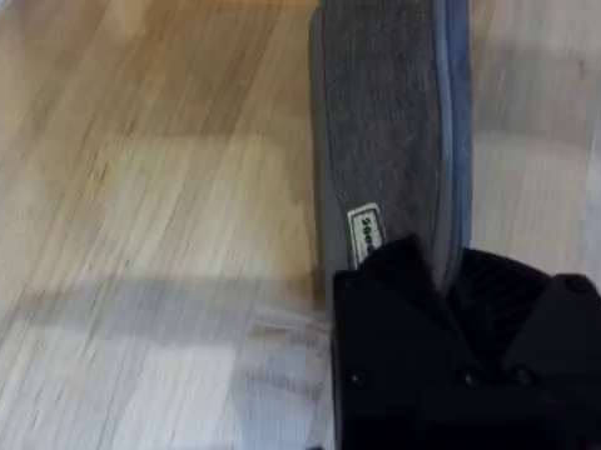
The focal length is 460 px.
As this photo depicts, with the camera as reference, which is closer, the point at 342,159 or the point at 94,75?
the point at 342,159

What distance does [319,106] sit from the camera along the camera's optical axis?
0.253 metres

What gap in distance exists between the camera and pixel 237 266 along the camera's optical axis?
25.2 cm

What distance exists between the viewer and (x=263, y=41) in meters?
0.286

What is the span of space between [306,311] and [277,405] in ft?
0.167

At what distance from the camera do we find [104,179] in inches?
9.90

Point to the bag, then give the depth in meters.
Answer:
(387,125), 0.209 meters

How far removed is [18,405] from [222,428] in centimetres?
9.6

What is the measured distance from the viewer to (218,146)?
0.872ft

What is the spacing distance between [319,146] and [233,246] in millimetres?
73

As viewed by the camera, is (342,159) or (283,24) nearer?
(342,159)

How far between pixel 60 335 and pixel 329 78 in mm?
189

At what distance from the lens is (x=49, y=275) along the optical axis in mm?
237

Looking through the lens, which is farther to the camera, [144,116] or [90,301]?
[144,116]

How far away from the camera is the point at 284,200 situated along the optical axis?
10.43 inches

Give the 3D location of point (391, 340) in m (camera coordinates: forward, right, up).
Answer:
(0.120, 0.024, -0.031)

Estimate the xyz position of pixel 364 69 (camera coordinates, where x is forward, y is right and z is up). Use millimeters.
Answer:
(222, 32, 76)

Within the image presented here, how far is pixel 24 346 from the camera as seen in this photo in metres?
0.227
